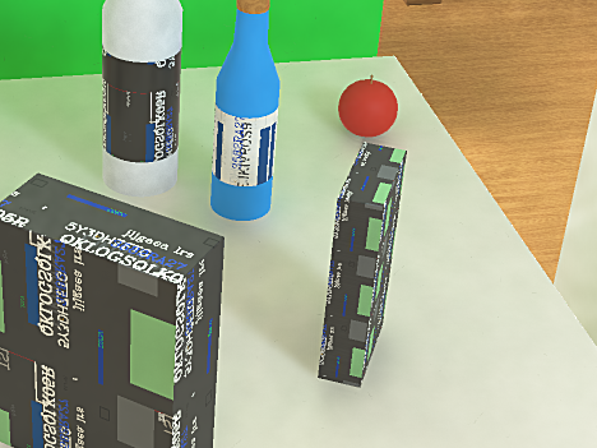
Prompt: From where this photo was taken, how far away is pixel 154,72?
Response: 129.8 centimetres

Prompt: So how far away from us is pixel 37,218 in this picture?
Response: 95.1 centimetres

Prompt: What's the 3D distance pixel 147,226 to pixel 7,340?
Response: 14.6 centimetres

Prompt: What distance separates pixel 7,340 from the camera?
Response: 100.4 centimetres

